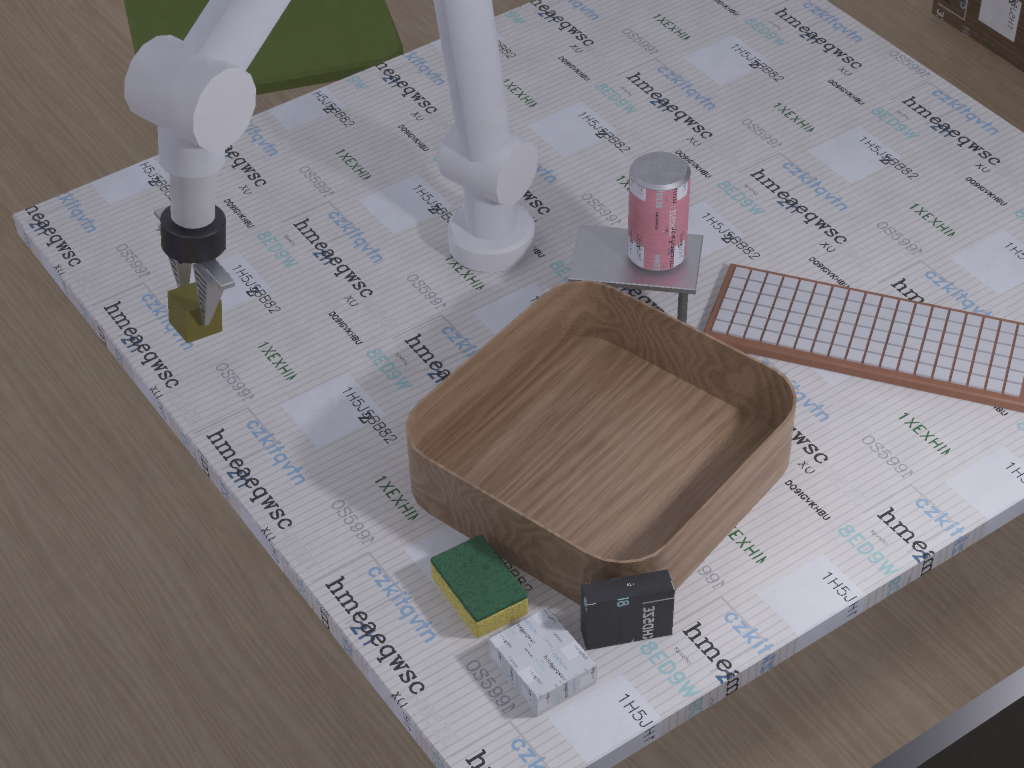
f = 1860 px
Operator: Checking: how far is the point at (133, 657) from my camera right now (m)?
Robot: 2.81
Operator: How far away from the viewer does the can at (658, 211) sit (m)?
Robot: 2.00
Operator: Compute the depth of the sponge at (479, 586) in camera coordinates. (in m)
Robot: 1.81
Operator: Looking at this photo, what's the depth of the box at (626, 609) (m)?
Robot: 1.75
